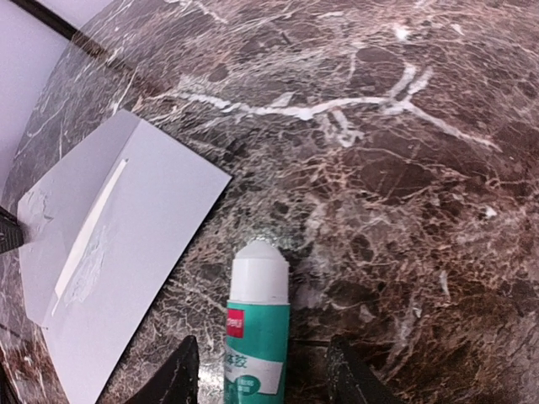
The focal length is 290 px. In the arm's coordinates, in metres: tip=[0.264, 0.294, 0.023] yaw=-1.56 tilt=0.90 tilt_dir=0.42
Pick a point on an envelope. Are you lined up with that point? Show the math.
Envelope: at (111, 218)
Spot straight below the gripper: (262, 348)
Error right in the image ≈ -0.122 m
Error up in the image ≈ 0.068 m
Image right, in the arm's axes = (cos(yaw), sin(yaw)) = (cos(-1.56), sin(-1.56)) = (0.011, -1.000)
Image up, in the arm's axes = (-sin(yaw), cos(yaw)) = (1.000, 0.011)
Move = error right × image right + error up × image up = -0.122 × (0.011, -1.000) + 0.068 × (1.000, 0.011) = (0.067, 0.123) m
New position = tip + move = (0.264, 0.294) + (0.067, 0.123) = (0.331, 0.417) m
Length of the move = √(0.067² + 0.123²) = 0.140 m
Lined up (within 0.02 m)? 0.140 ≥ 0.02, so no
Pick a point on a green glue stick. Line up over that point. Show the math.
Green glue stick: at (258, 307)
Spot straight below the gripper: (262, 348)
Error right in the image ≈ 0.002 m
Error up in the image ≈ 0.015 m
Image right, in the arm's axes = (cos(yaw), sin(yaw)) = (cos(-1.56), sin(-1.56)) = (0.011, -1.000)
Image up, in the arm's axes = (-sin(yaw), cos(yaw)) = (1.000, 0.011)
Move = error right × image right + error up × image up = 0.002 × (0.011, -1.000) + 0.015 × (1.000, 0.011) = (0.015, -0.002) m
New position = tip + move = (0.264, 0.294) + (0.015, -0.002) = (0.279, 0.292) m
Length of the move = √(0.015² + (-0.002)²) = 0.015 m
Lined up already (within 0.02 m)? 0.015 < 0.02, so yes
